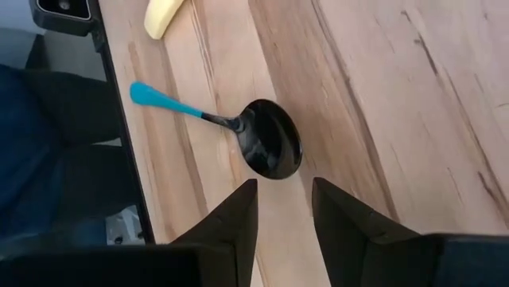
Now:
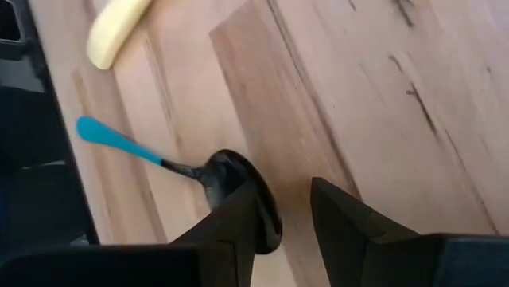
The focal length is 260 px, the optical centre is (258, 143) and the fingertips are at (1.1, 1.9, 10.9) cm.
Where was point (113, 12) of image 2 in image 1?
out of view
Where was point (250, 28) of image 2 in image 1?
out of view
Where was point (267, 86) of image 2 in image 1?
[295, 43]
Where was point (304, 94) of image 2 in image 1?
[326, 47]
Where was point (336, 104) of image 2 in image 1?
[354, 56]
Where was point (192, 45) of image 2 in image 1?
[232, 12]
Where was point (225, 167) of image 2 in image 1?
[257, 112]
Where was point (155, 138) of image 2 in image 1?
[197, 95]
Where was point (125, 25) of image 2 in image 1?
out of view
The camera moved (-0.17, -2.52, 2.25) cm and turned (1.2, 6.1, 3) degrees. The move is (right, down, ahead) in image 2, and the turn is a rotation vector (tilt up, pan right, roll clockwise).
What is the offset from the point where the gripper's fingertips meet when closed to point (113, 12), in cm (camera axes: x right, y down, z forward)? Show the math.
Match in image 1: out of view, so can't triangulate
Estimated depth ≈ 15.4 cm
Right of the camera ≈ -8.8 cm
Down from the camera ≈ -7.9 cm
Offset = (right, down, depth) − fingertips = (-8.8, -7.9, 15.4) − (1.1, 1.9, 10.9) = (-9.9, -9.8, 4.5) cm
Would closing now pinch that exact spot? no
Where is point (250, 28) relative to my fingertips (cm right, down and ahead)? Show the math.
Match in image 1: out of view, so can't triangulate
Estimated depth ≈ 12.0 cm
Right of the camera = (x − centre x) × depth / focal length = (250 − 258) × 12.0 / 260 = -0.4 cm
Down from the camera = (y − centre y) × depth / focal length = (28 − 143) × 12.0 / 260 = -5.3 cm
Offset = (right, down, depth) − fingertips = (-0.4, -5.3, 12.0) − (1.1, 1.9, 10.9) = (-1.5, -7.2, 1.1) cm
Would closing now pinch that exact spot? no
